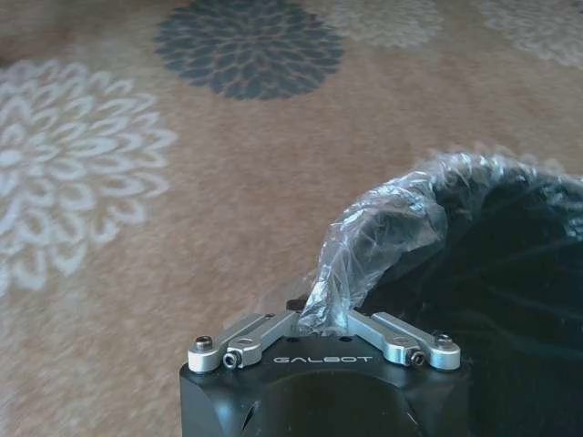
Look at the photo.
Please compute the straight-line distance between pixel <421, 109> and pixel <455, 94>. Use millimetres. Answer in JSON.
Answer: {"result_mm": 99}
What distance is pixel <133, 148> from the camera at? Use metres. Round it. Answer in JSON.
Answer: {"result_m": 0.54}
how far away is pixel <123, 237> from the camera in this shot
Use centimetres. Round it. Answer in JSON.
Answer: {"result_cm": 46}
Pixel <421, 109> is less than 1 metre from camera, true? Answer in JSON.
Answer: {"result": true}
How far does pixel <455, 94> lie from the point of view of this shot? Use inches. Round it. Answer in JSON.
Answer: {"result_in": 28}
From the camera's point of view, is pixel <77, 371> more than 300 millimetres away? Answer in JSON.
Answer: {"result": true}
